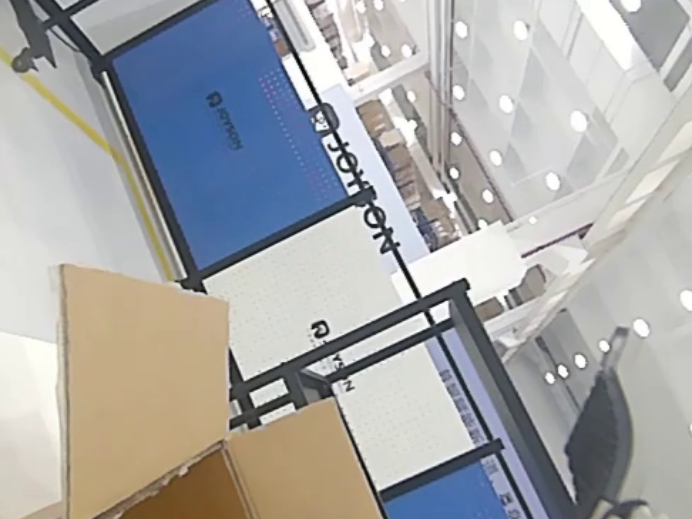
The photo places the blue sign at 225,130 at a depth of 3.7 m.
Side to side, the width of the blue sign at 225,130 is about 0.9 m.
